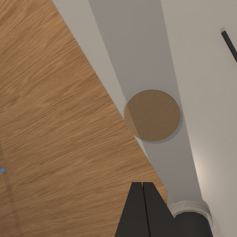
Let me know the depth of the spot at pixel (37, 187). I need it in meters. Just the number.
1.70

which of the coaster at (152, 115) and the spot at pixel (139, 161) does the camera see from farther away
spot at pixel (139, 161)

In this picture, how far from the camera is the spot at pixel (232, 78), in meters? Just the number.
0.24

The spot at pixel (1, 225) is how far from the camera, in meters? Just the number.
2.14

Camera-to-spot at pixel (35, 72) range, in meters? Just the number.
1.19

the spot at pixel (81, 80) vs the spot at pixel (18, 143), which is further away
spot at pixel (18, 143)

